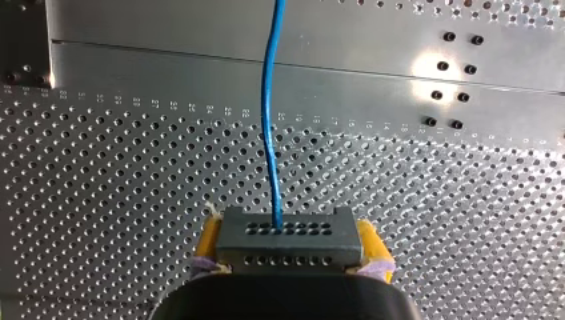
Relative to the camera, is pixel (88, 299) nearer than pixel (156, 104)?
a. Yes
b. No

b

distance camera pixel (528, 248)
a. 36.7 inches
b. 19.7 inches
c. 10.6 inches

b

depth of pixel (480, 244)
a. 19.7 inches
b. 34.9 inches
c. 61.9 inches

a

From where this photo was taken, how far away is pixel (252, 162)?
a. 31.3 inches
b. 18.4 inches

b

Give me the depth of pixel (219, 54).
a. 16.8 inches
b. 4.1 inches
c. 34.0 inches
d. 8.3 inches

a

